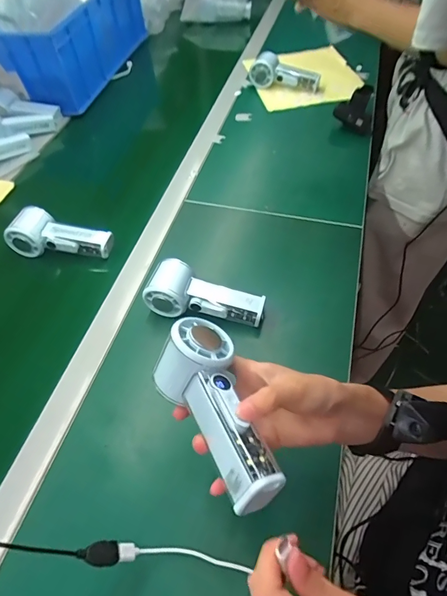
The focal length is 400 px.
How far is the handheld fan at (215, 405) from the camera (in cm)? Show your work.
Endpoints: (178, 319), (253, 513)
True size ≈ 16.1 cm
Apparent size = √((253 − 178)² + (513 − 319)²) = 208 px
Distance from the camera = focal length × true size ÷ apparent size = 400 × 16.1 ÷ 208 = 31.0 cm
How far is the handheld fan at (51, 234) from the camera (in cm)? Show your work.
Endpoints: (9, 224), (108, 258)
True size ≈ 15.9 cm
Apparent size = √((108 − 9)² + (258 − 224)²) = 105 px
Distance from the camera = focal length × true size ÷ apparent size = 400 × 15.9 ÷ 105 = 60.6 cm
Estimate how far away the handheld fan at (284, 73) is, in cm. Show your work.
Endpoints: (254, 62), (316, 92)
True size ≈ 15.1 cm
Apparent size = √((316 − 254)² + (92 − 62)²) = 69 px
Distance from the camera = focal length × true size ÷ apparent size = 400 × 15.1 ÷ 69 = 87.5 cm
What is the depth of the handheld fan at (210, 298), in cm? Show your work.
Endpoints: (149, 280), (259, 327)
True size ≈ 15.7 cm
Apparent size = √((259 − 149)² + (327 − 280)²) = 120 px
Distance from the camera = focal length × true size ÷ apparent size = 400 × 15.7 ÷ 120 = 52.3 cm
